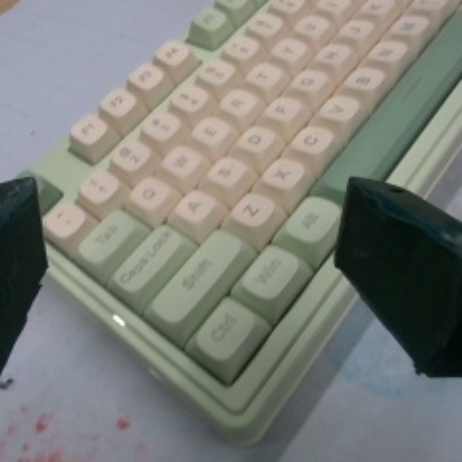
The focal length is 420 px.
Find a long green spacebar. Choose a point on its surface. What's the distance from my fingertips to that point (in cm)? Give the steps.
Where the fingertips would meet: pixel (188, 213), depth ≈ 10.8 cm
Long green spacebar: pixel (372, 154), depth ≈ 14.8 cm
Forward = object depth - fingertip depth = 14.8 - 10.8 = 4.0 cm
Right of the fingertips ≈ 6.7 cm
Down from the fingertips ≈ -2.3 cm
Total distance = sqrt(forward^2 + right^2 + down^2) = sqrt(4.0^2 + 6.7^2 + (-2.3)^2) = 8.1 cm
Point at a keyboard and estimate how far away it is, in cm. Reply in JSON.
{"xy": [307, 93], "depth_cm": 17.1}
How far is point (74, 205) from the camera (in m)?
0.16
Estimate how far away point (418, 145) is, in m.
0.15
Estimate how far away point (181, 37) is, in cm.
21.9
